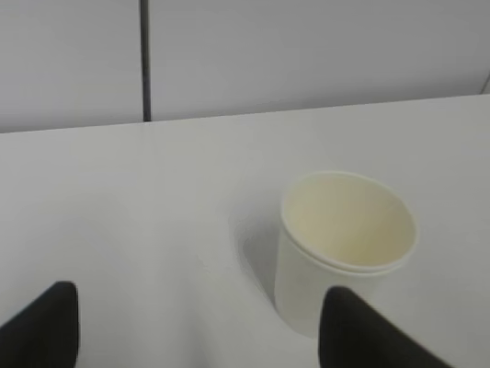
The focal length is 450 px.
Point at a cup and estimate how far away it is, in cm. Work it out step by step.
Pixel: (347, 232)
Edge pixels: (275, 296), (387, 187)
Apparent span = sqrt((387 - 275)**2 + (296 - 187)**2) = 156 px
Real span ~ 9.5 cm
Depth = focal length * real span / apparent span = 450 * 9.5 / 156 = 27.4 cm
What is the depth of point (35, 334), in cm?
9.0
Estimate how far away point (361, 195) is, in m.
0.274
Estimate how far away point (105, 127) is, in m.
0.442
